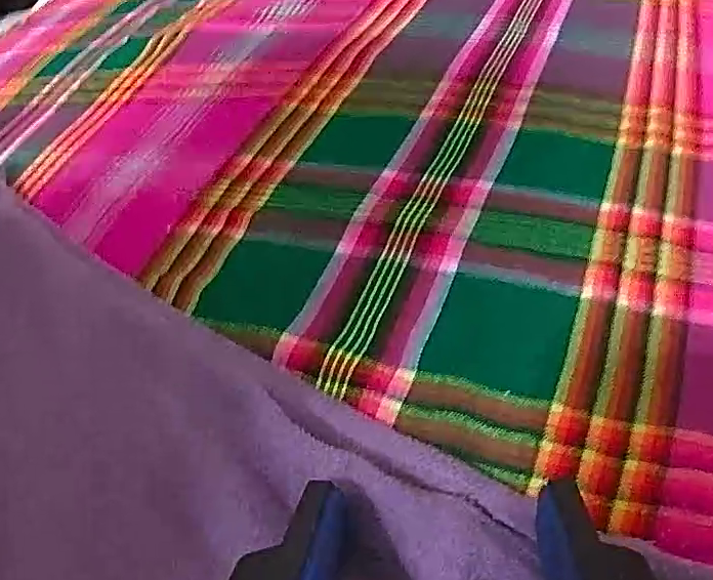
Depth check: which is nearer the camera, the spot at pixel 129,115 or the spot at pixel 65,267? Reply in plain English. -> The spot at pixel 65,267 is closer to the camera.
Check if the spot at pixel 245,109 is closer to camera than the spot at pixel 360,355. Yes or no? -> No
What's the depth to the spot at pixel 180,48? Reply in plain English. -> That's 13.3 inches.
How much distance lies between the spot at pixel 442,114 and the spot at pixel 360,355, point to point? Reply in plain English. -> About 4.5 inches.
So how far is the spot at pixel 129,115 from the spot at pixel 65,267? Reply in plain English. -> Just about 5.2 inches.
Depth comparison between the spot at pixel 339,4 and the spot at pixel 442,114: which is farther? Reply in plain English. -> The spot at pixel 339,4 lies farther out.
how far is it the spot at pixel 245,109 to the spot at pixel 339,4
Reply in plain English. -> Approximately 4.2 inches.
